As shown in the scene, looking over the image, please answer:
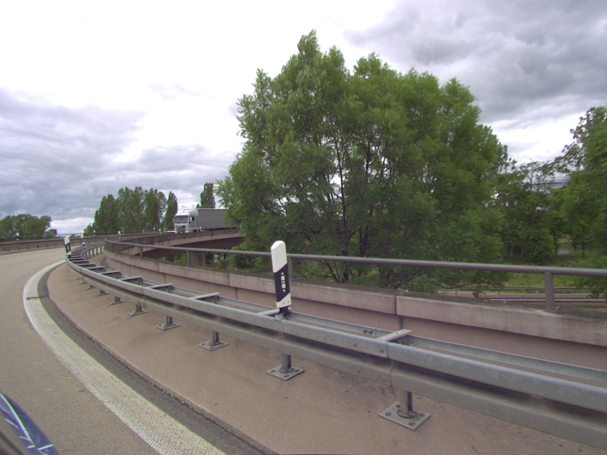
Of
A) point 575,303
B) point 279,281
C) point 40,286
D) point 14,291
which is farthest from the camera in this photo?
point 279,281

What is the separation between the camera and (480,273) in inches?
286

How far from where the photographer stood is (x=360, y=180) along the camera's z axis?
7097 millimetres

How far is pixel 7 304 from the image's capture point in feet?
26.7

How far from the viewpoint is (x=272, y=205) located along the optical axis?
7339 mm

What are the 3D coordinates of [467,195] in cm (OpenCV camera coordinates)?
(359, -68, 816)

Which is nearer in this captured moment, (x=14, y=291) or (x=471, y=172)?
(x=471, y=172)

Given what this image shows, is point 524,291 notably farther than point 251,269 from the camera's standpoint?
No

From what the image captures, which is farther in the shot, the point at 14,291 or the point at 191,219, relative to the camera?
the point at 191,219

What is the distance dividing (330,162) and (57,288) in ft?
25.7

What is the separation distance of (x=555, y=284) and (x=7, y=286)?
13.0 metres

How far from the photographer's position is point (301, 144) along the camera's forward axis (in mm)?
6494

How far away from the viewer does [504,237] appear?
28.2ft

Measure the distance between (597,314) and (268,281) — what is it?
4836 centimetres

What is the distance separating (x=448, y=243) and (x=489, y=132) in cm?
370

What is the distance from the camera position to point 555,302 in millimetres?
19537

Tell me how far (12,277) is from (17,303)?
628 centimetres

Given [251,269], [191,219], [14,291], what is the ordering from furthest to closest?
[251,269], [191,219], [14,291]

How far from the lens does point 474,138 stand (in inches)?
358

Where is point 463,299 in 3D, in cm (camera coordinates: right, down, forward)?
(963, 421, 2255)

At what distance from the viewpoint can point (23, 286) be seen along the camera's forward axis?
10.8 metres

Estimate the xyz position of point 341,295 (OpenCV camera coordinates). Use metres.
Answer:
(4.17, 7.18, 41.32)

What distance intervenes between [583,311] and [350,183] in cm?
1866
